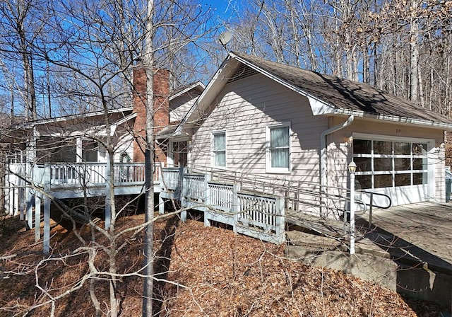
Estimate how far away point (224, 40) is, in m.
5.65
